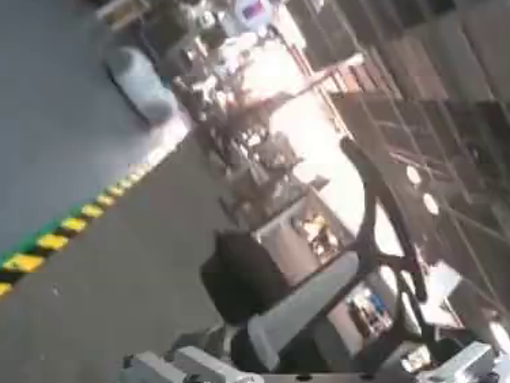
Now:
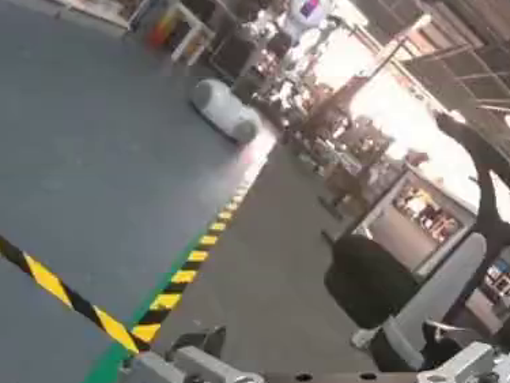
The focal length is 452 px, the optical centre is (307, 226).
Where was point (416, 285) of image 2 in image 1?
[288, 288]
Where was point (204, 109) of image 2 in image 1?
[119, 77]
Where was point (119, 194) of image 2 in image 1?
out of view
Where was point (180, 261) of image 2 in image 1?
[52, 225]
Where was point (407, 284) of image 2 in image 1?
[279, 285]
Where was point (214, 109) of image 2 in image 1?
[129, 80]
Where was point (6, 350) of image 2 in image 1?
out of view
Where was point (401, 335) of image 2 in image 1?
[264, 335]
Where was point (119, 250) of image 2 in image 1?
out of view
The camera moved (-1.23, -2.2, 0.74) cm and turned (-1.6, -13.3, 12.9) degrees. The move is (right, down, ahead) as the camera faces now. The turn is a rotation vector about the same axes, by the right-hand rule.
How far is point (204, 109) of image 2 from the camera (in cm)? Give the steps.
Same point in image 1: (119, 77)
Lens distortion: small
Corrected for the turn = (119, 77) rotated by (1.6, 13.3, -12.9) degrees = (204, 106)
Disparity in y = 106 - 109 = -3 px, too small to triangulate
Estimated depth: about 353.9 cm
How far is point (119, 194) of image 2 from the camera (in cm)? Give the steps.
Same point in image 1: out of view, so can't triangulate
Estimated depth: about 156.0 cm
